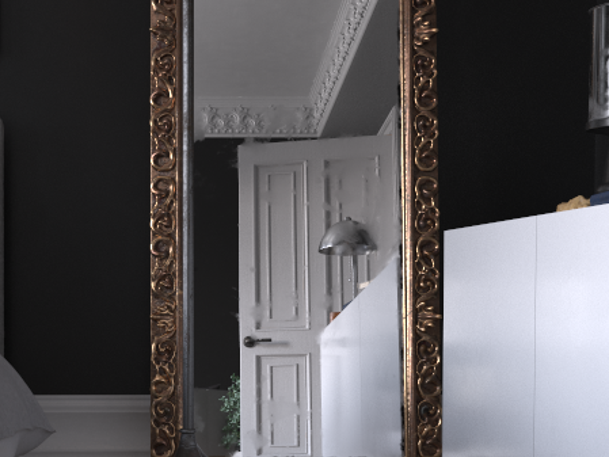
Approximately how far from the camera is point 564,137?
439 cm

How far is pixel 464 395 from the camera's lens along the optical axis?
3.49 meters

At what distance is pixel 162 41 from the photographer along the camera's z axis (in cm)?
414

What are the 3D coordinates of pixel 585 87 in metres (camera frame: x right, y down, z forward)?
(0.98, -0.49, 4.40)

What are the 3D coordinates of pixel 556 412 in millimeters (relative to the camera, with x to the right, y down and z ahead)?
(552, 407, 2685)

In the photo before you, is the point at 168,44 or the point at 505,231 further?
the point at 168,44

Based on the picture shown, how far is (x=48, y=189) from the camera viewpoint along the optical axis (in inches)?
164

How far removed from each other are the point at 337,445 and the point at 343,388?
194 millimetres

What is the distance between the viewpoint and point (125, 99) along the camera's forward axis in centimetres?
421

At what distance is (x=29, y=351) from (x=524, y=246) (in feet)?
6.38

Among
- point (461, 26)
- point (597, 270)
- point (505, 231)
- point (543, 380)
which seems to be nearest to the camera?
point (597, 270)

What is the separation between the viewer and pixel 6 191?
13.6 feet

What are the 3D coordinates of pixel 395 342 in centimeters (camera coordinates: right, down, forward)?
(31, 39, 412)

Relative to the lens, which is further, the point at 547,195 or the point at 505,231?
the point at 547,195

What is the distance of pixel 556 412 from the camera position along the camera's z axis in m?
2.68

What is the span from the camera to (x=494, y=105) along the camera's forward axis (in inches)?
172

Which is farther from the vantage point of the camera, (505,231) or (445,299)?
(445,299)

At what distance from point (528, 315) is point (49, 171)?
1946mm

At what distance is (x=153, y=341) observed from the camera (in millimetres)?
4006

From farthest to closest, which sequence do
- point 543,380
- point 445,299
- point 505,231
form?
point 445,299 → point 505,231 → point 543,380

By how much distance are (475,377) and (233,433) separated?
992 mm

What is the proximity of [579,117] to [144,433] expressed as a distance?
1.90 meters

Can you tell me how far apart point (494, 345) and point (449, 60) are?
1.46 meters
